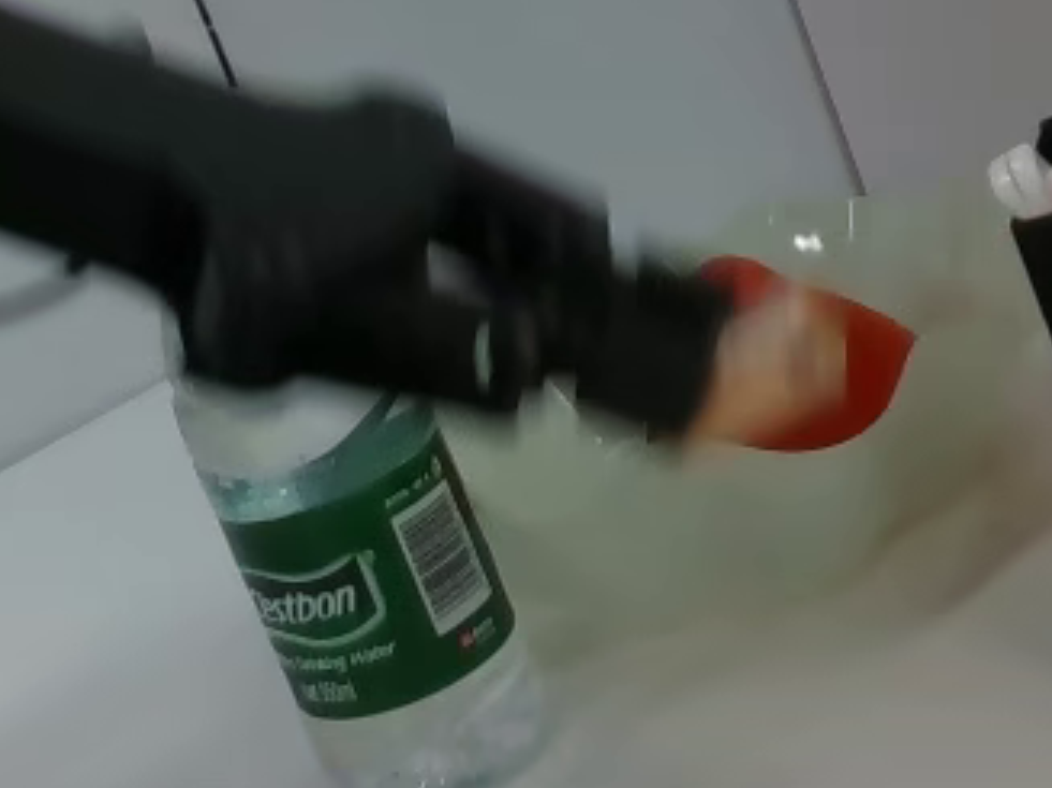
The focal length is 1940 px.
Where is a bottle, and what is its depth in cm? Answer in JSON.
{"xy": [329, 487], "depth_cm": 44.5}
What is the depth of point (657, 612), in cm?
50.0
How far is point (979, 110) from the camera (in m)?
0.650
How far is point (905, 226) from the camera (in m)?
0.600
